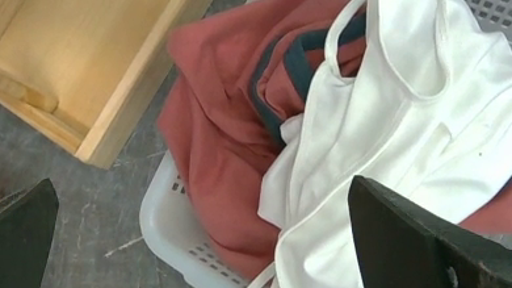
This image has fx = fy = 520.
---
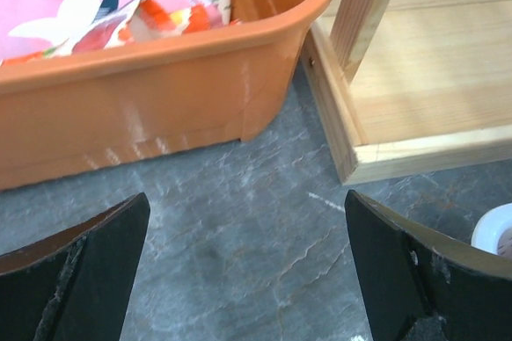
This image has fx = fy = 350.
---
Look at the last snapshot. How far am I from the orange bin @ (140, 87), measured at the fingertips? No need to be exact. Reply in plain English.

The gap is 11 cm.

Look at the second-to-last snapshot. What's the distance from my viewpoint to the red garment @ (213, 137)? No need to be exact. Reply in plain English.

Looks like 40 cm.

